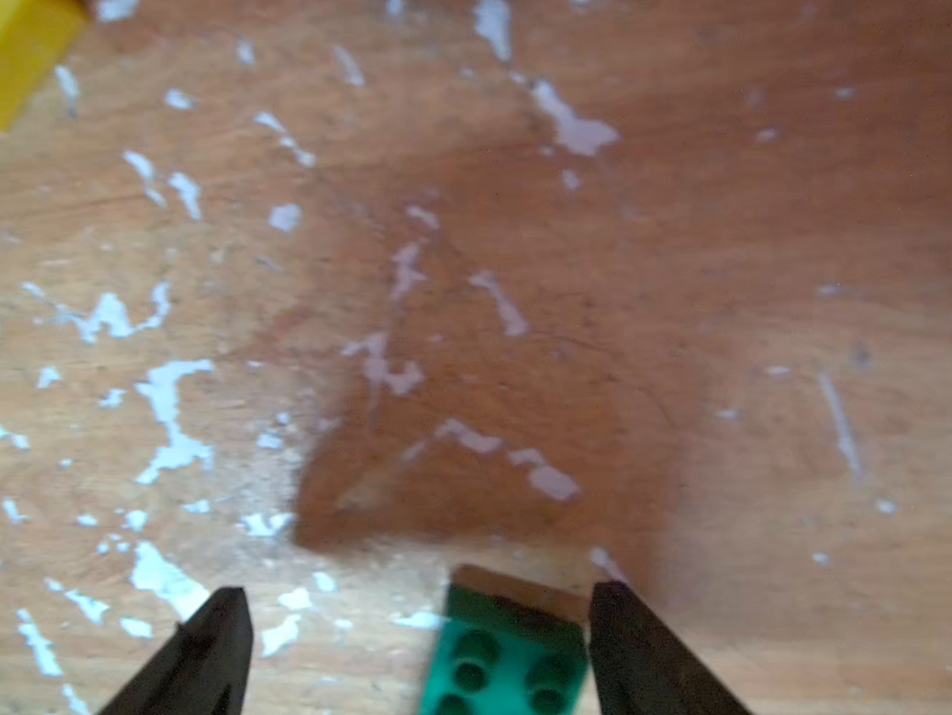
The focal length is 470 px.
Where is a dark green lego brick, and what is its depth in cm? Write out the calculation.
Pixel: (510, 656)
Opposite edges: (428, 677), (571, 714)
Size in pixels = sqrt((571 - 428)^2 + (714 - 677)^2) = 148 px
Real size ≈ 3.0 cm
Distance = focal length * real size / size in pixels = 470 * 3.0 / 148 = 9.5 cm
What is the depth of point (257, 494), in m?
0.11
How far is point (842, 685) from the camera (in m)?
0.10
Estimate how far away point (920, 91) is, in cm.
7.7
